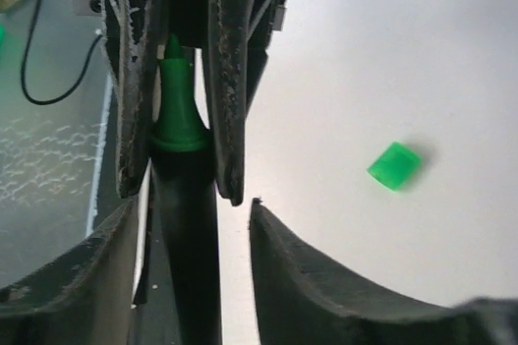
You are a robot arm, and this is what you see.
**Question:** For a two-finger grasp, how wide is the green cap at (393, 169)? Roughly is fine.
**Answer:** I'd put it at 3cm.

**Question:** Find the distance between the green cap at (393, 169) and the camera. Roughly is fine.
**Answer:** About 31cm.

